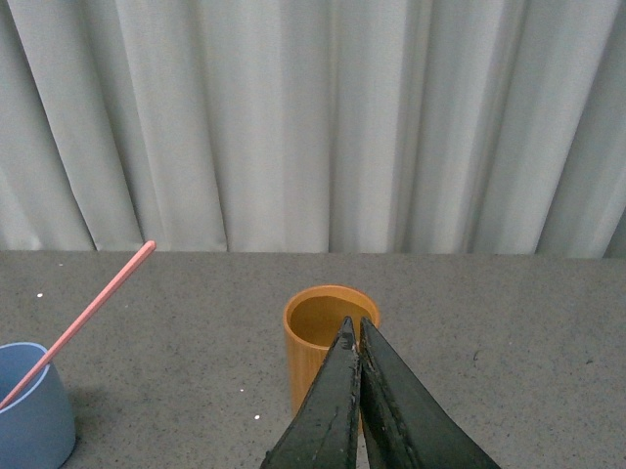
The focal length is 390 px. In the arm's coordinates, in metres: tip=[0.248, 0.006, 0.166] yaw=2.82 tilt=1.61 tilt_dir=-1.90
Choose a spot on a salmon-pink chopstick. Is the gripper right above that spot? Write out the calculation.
Salmon-pink chopstick: pixel (147, 249)
Where the gripper would land: below the image
Error right in the image ~ -0.136 m
Error up in the image ~ 0.177 m
Image right, in the arm's axes = (cos(yaw), sin(yaw)) = (cos(2.82), sin(2.82)) = (-0.949, 0.316)
Image up, in the arm's axes = (-sin(yaw), cos(yaw)) = (-0.316, -0.949)
Move = error right * image right + error up * image up = -0.136 * (-0.949, 0.316) + 0.177 * (-0.316, -0.949) = (0.073, -0.211) m
New position = tip + move = (0.248, 0.006) + (0.073, -0.211) = (0.321, -0.205) m
Distance to move = sqrt(0.073**2 + (-0.211)**2) = 0.223 m
Lined up (within 0.02 m)? 0.223 >= 0.02, so no
